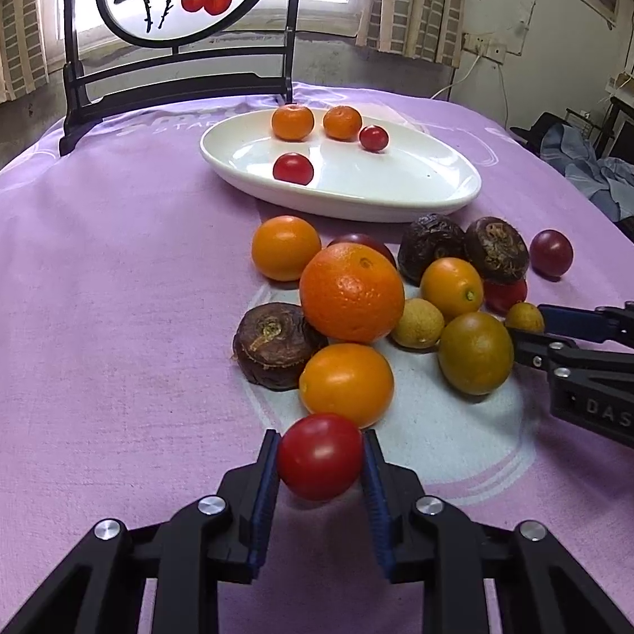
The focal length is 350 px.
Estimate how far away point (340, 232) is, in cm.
22.8
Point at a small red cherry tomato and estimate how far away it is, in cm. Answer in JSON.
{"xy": [319, 457], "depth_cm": 10.4}
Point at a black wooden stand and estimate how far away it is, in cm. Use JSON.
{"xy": [178, 93], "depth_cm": 38.5}
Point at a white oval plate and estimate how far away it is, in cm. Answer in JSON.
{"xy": [380, 211], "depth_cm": 20.4}
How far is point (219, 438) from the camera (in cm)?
13.7
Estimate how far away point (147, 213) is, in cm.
22.9
